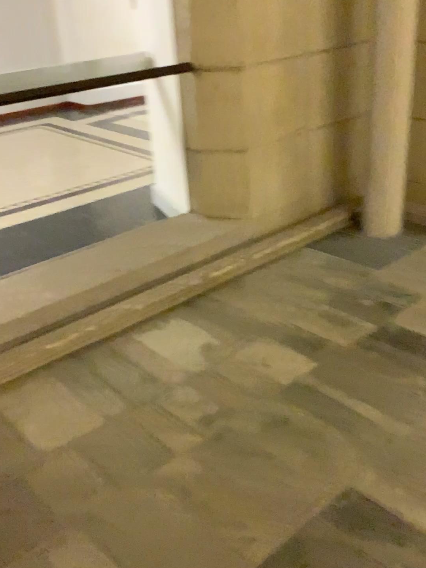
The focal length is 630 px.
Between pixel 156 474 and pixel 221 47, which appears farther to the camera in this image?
pixel 221 47

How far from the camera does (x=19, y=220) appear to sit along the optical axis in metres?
4.11

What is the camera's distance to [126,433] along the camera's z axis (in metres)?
2.12

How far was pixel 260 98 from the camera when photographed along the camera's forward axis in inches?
125

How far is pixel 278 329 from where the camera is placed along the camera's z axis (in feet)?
8.73

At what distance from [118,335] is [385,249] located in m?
1.48

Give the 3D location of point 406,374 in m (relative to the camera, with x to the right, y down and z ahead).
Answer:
(0.71, 0.33, 2.31)

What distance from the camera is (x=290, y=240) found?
3421mm

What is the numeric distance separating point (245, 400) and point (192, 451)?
307 millimetres

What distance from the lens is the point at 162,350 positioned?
2579mm

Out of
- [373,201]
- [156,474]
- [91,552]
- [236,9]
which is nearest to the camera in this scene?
[91,552]

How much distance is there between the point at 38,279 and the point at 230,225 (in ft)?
3.53

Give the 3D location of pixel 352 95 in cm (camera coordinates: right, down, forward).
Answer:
(81, -110, 363)

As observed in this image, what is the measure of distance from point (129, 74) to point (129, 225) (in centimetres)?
119

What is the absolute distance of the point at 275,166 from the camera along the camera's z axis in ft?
11.2

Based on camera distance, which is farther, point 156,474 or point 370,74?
point 370,74

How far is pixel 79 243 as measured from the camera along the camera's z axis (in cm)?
402

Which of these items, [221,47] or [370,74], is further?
[370,74]

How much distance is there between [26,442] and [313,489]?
0.96m

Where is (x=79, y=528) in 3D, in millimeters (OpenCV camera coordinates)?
(-367, 673, 1772)

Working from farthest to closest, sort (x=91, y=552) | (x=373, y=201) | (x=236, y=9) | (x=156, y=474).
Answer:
(x=373, y=201) > (x=236, y=9) > (x=156, y=474) > (x=91, y=552)

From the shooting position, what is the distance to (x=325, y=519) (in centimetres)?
174

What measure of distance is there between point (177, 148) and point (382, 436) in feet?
7.67
